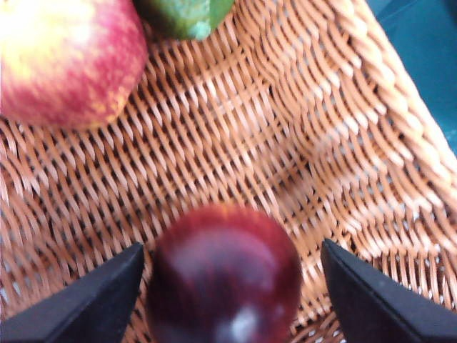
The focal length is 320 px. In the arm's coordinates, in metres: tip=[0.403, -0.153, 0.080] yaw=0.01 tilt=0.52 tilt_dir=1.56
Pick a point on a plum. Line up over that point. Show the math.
Plum: at (223, 276)
Spot straight below the gripper: (236, 249)
Offset right in the picture: about -0.004 m
Offset up in the picture: about -0.007 m
Picture right, in the arm's axes = (cos(yaw), sin(yaw)) = (cos(0.01), sin(0.01)) = (1.000, 0.010)
Picture up, in the arm's axes = (-sin(yaw), cos(yaw)) = (-0.010, 1.000)
Move = offset right * picture right + offset up * picture up = -0.004 * (1.000, 0.010) + (-0.007) * (-0.010, 1.000) = (-0.004, -0.007) m
Goal = tip + move = (0.403, -0.153) + (-0.004, -0.007) = (0.399, -0.160) m
Length of the move = sqrt((-0.004)^2 + (-0.007)^2) = 0.008 m
Lined up already (within 0.02 m)? 0.008 < 0.02, so yes
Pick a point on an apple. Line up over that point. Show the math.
Apple: at (68, 61)
Spot straight below the gripper: (236, 249)
Offset right in the picture: about -0.055 m
Offset up in the picture: about 0.065 m
Picture right, in the arm's axes = (cos(yaw), sin(yaw)) = (cos(0.01), sin(0.01)) = (1.000, 0.010)
Picture up, in the arm's axes = (-sin(yaw), cos(yaw)) = (-0.010, 1.000)
Move = offset right * picture right + offset up * picture up = -0.055 * (1.000, 0.010) + 0.065 * (-0.010, 1.000) = (-0.056, 0.064) m
Goal = tip + move = (0.403, -0.153) + (-0.056, 0.064) = (0.347, -0.089) m
Length of the move = sqrt((-0.056)^2 + 0.064^2) = 0.085 m
Lined up already (within 0.02 m)? 0.085 >= 0.02, so no
